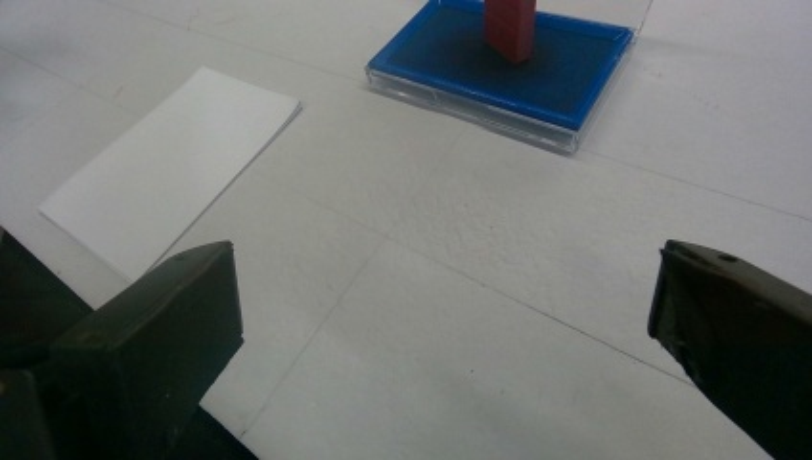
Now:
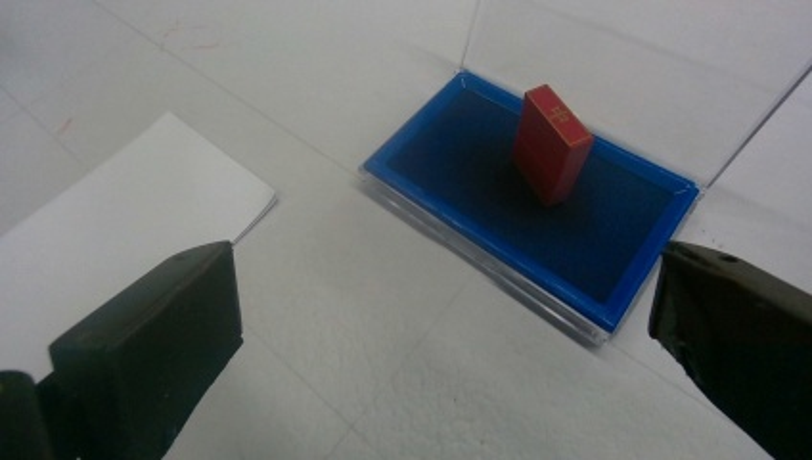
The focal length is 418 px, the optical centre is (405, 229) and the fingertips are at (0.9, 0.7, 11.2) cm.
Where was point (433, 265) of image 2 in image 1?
[435, 126]
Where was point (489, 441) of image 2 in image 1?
[496, 226]
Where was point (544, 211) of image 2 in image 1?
[515, 69]
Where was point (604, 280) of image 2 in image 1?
[568, 99]
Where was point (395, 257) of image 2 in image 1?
[403, 127]
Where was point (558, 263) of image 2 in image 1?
[530, 95]
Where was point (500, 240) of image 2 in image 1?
[483, 90]
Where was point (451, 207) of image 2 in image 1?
[442, 78]
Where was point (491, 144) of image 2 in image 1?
[467, 36]
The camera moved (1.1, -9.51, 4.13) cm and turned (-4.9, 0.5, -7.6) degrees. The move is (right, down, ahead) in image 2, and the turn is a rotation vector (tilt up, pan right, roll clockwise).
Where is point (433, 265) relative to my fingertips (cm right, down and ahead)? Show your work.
Match in image 1: (435, 126)
Lens distortion: small
With the camera's turn undone = (435, 126) rotated by (4.9, -0.5, 7.6) degrees = (448, 92)
Parallax in y = 92 - 265 = -173 px
Pixels from centre = 92 - 229 = -137 px
Depth = (focal length × move down - pixels from centre × move ahead) / parallax = (418 × (-9.51) - (-137) × 4.13) / (-173) = (-3975.18 - (-565.81)) / (-173) = -3409.37 / (-173) = 19.7 cm
Right of the camera = (x - centre x) × depth / focal length = (433 - 405) × 19.7 / 418 = 1.3 cm
Down from the camera = (y - centre y) × depth / focal length = (265 - 229) × 19.7 / 418 = 1.7 cm
Offset = (right, down, depth) - fingertips = (1.3, 1.7, 19.7) - (0.9, 0.7, 11.2) = (0.4, 1.0, 8.5) cm
Is that point where the fingertips would close? no
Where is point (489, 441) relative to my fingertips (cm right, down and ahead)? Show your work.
Match in image 1: (496, 226)
Lens distortion: small
With the camera's turn undone = (496, 226) rotated by (4.9, -0.5, 7.6) degrees = (494, 202)
Parallax in y = 202 - 441 = -239 px
Pixels from centre = 202 - 229 = -27 px
Depth = (focal length × move down - pixels from centre × move ahead) / parallax = (418 × (-9.51) - (-27) × 4.13) / (-239) = (-3975.18 - (-111.51)) / (-239) = -3863.67 / (-239) = 16.2 cm
Right of the camera = (x - centre x) × depth / focal length = (489 - 405) × 16.2 / 418 = 3.3 cm
Down from the camera = (y - centre y) × depth / focal length = (441 - 229) × 16.2 / 418 = 8.2 cm
Offset = (right, down, depth) - fingertips = (3.3, 8.2, 16.2) - (0.9, 0.7, 11.2) = (2.4, 7.5, 5.0) cm
Is that point where the fingertips would close? no
